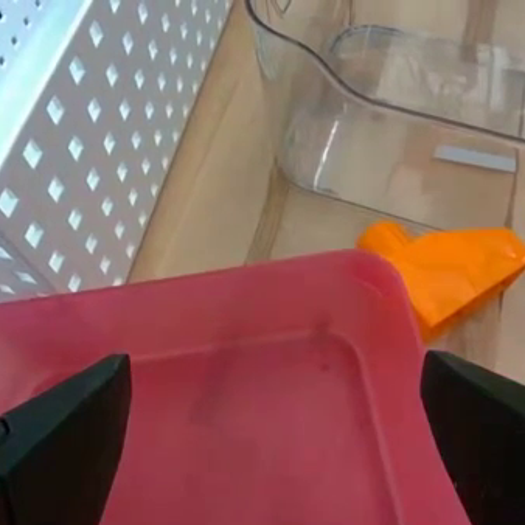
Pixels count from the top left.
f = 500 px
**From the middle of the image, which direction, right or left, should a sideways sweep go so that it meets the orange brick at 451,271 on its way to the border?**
Right.

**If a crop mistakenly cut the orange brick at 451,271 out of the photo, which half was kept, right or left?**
Left.

